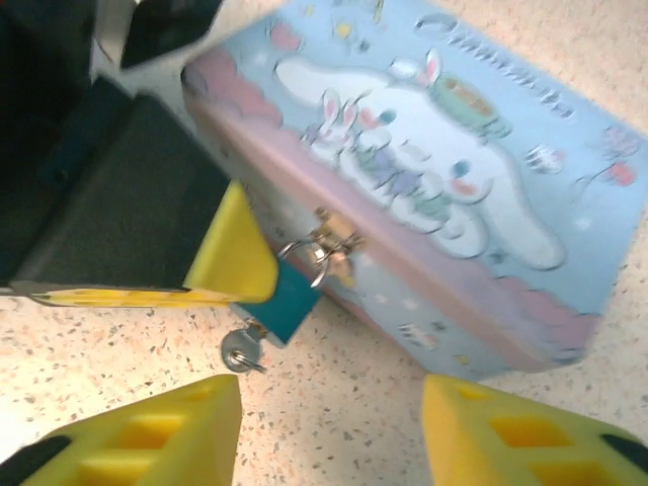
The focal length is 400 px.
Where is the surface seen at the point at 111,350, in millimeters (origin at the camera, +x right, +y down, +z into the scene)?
(-99, 48, 183)

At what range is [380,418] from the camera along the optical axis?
7.32 inches

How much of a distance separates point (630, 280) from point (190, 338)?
0.251 metres

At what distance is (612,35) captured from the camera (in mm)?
327

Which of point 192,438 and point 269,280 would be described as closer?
point 192,438

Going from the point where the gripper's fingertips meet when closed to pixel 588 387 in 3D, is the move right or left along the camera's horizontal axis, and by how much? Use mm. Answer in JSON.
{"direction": "right", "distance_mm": 136}

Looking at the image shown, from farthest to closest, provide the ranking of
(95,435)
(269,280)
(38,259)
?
1. (269,280)
2. (38,259)
3. (95,435)

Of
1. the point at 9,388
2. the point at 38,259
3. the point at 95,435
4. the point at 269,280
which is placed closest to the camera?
the point at 95,435

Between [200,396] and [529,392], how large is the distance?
182 millimetres

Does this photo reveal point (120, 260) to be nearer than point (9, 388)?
Yes

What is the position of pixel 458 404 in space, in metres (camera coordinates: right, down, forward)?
(0.025, 0.030, 0.074)

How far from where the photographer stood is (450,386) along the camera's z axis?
8.1 centimetres

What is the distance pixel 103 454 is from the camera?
0.195ft

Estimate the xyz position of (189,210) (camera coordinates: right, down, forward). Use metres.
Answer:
(-0.036, -0.010, 0.106)

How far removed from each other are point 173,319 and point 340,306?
0.083 metres

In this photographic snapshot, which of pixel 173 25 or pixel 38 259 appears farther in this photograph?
pixel 173 25

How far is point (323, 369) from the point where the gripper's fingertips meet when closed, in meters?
0.102

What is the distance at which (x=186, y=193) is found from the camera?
0.106 metres

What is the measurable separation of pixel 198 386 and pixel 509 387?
0.566 feet

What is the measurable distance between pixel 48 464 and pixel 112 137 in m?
0.074

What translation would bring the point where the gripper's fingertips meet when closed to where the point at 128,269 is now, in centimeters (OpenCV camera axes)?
(-4.9, -2.9, 0.2)

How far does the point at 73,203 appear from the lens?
91mm

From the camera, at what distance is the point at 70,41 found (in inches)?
3.41

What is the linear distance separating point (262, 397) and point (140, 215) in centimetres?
11.6

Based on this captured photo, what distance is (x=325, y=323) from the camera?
0.201 metres

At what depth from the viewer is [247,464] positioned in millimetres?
172

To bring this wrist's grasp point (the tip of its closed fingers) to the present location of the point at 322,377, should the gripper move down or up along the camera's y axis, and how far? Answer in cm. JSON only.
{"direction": "down", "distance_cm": 2.8}
